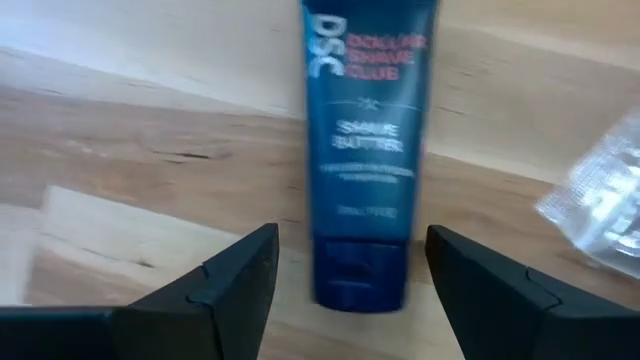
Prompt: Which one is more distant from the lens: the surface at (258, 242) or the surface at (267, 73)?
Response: the surface at (267, 73)

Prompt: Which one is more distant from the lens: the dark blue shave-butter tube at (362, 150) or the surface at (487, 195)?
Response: the surface at (487, 195)

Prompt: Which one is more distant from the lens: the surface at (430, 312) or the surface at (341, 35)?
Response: the surface at (430, 312)

